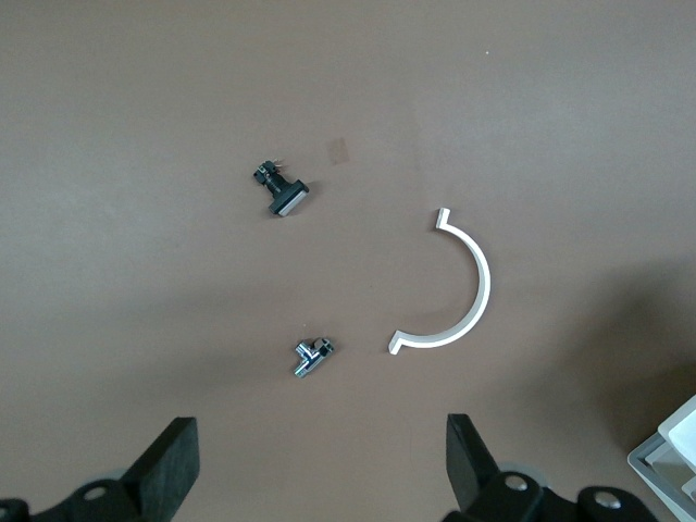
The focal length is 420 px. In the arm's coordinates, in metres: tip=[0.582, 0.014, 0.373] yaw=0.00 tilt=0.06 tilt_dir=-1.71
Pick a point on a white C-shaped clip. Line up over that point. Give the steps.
White C-shaped clip: at (484, 285)
Spot straight below the gripper: (346, 271)
Offset right in the image ~ 0.175 m
Offset up in the image ~ -0.019 m
Image right, in the arm's axes = (cos(yaw), sin(yaw)) = (cos(0.00), sin(0.00)) = (1.000, 0.000)
Image up, in the arm's axes = (-sin(yaw), cos(yaw)) = (0.000, 1.000)
Move = offset right * image right + offset up * image up = 0.175 * (1.000, 0.000) + (-0.019) * (0.000, 1.000) = (0.175, -0.019) m
Target = tip + move = (0.582, 0.014) + (0.175, -0.019) = (0.757, -0.005) m
Length of the move = sqrt(0.175**2 + (-0.019)**2) = 0.176 m
Lined up before the move (within 0.02 m)? 0.176 >= 0.02, so no
